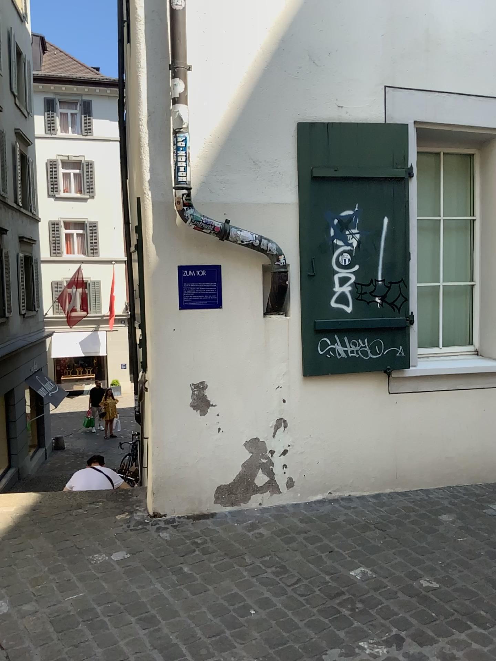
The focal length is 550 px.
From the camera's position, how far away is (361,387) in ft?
12.6

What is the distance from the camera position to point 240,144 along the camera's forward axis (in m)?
3.52

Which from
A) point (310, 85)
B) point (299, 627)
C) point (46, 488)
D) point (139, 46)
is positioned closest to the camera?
point (299, 627)

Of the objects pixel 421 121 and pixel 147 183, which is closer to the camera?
pixel 147 183

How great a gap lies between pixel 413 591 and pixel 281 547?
767 mm

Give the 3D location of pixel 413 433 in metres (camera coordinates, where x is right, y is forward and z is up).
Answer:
(1.18, 3.97, -0.76)

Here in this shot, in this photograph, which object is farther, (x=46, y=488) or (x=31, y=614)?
(x=46, y=488)

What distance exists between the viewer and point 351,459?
3852mm

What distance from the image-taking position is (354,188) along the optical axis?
368cm

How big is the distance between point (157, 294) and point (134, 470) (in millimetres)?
1910

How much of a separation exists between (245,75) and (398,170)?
3.87 ft

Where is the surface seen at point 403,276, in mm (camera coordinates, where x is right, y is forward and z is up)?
(1062, 3805, 361)

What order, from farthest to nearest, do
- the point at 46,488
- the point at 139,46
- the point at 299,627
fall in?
the point at 46,488 > the point at 139,46 > the point at 299,627

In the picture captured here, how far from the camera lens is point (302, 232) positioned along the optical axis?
363 cm

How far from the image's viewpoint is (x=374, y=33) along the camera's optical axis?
3672 millimetres

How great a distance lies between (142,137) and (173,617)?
266cm

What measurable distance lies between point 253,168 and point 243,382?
4.55ft

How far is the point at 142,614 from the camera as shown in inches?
96.1

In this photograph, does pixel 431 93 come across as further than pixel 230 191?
Yes

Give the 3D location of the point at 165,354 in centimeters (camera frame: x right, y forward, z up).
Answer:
(-53, 349, -16)

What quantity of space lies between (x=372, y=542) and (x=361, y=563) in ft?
0.82

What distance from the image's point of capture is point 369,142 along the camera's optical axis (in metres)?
3.66

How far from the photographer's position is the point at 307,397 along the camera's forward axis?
3727 millimetres
